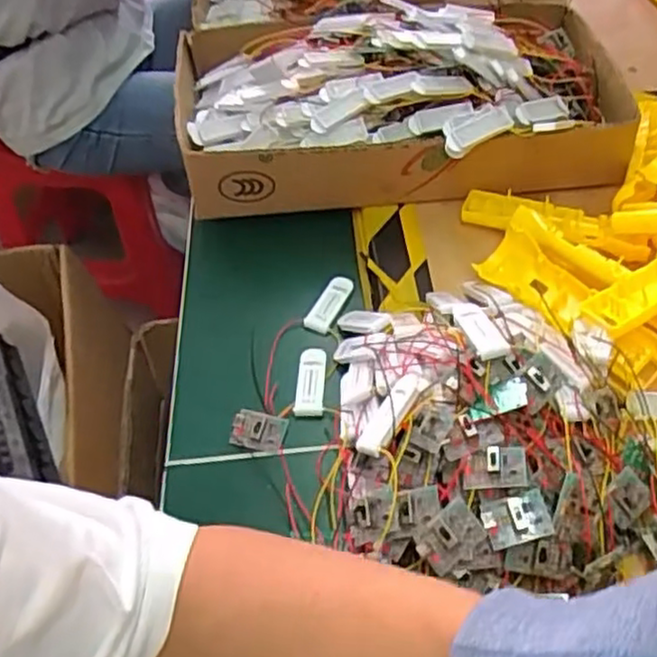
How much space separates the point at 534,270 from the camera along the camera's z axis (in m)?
0.544

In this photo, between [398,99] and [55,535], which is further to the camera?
[398,99]

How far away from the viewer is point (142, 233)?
1379 mm

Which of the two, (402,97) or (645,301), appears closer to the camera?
(645,301)

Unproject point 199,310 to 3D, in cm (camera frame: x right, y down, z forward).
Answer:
(-11.2, -1.7, 63.1)

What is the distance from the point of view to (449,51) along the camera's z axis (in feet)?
1.953

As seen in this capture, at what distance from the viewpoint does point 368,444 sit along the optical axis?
434mm

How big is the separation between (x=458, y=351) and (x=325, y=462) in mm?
123

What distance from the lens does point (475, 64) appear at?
59.5 centimetres

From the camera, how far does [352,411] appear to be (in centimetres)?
49.3

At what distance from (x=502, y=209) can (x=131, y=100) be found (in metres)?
0.756

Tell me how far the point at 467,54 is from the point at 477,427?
35.1cm

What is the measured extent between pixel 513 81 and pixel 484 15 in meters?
0.134

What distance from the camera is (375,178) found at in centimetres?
60.6

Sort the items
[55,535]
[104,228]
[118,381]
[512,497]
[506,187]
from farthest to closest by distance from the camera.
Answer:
1. [104,228]
2. [118,381]
3. [506,187]
4. [512,497]
5. [55,535]

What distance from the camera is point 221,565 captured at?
329 mm

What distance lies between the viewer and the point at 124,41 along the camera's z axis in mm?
1114

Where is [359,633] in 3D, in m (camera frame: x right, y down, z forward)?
(0.011, 0.101, 0.237)

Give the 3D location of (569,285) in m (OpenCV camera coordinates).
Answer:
(0.188, -0.034, 0.523)

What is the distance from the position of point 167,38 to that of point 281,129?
2.472 feet

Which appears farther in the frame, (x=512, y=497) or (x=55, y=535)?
(x=512, y=497)

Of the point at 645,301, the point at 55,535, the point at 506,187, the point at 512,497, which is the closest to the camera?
the point at 55,535

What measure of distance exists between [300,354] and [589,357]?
217mm
